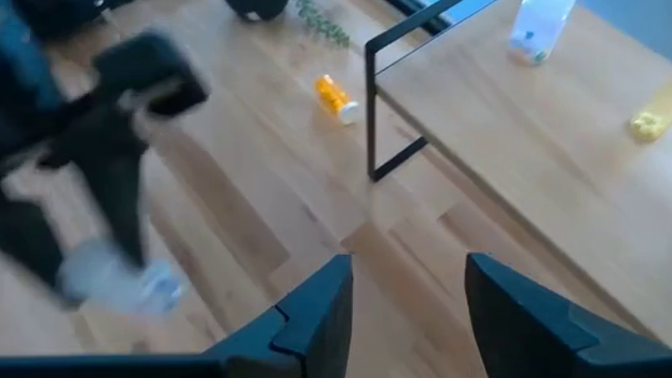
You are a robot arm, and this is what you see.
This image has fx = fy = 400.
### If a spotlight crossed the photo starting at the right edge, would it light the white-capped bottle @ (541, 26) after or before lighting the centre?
Before.

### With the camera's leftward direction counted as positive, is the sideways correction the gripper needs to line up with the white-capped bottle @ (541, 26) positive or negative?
Negative.

